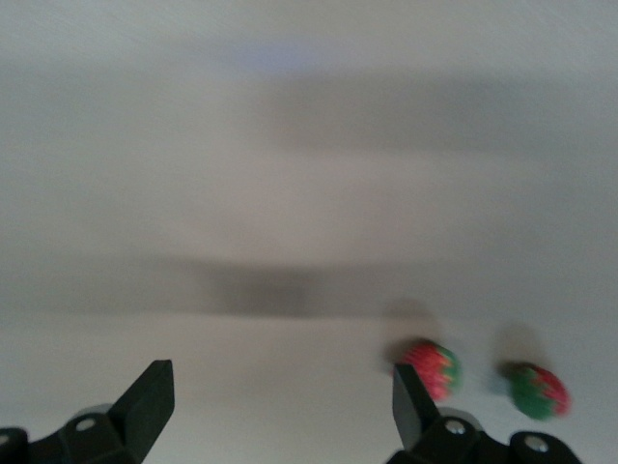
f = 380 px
Q1. What's the depth of the spot at (308, 136) in this frame? Reply in plain English.
A1. That's 17.3 centimetres.

Q2. Along the viewing direction, how far away is the spot at (373, 360)? Reply in plain English.
A2. I'd estimate 23.1 centimetres.

Q3. The spot at (148, 413) nearer to the lens than the spot at (237, 50)? Reply YES or NO.
A3. YES

